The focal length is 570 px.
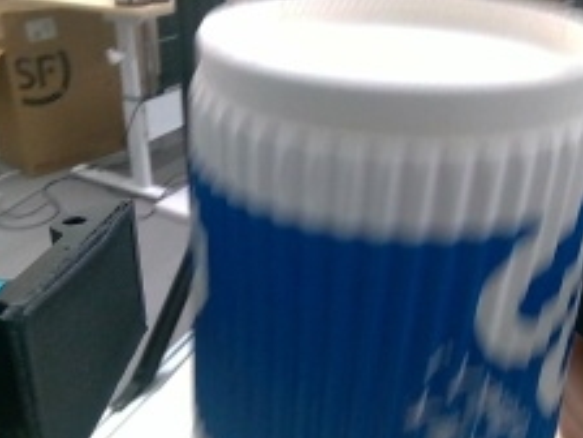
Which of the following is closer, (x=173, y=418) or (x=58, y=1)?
(x=173, y=418)

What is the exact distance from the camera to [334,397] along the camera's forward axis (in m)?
0.066

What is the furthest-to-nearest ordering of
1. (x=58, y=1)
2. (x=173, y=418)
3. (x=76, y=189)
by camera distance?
1. (x=76, y=189)
2. (x=58, y=1)
3. (x=173, y=418)

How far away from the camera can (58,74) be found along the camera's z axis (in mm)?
2314

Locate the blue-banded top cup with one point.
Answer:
(396, 293)

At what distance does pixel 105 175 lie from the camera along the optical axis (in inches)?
93.48

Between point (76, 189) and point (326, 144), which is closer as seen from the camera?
point (326, 144)

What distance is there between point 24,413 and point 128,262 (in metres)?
0.032

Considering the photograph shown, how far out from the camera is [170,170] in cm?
248.4

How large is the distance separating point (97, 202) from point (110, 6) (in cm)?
74.7

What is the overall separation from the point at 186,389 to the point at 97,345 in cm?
49.6

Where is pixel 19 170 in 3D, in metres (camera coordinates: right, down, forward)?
(-1.159, -0.205, 2.448)

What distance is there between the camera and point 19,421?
6.6 cm

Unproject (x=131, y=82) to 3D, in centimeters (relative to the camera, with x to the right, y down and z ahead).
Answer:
(-57.1, -48.9, 204.8)

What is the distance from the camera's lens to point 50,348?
0.227ft

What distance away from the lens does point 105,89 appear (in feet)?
8.136

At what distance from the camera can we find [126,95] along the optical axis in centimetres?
207.6

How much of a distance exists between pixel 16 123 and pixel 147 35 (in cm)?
65.9
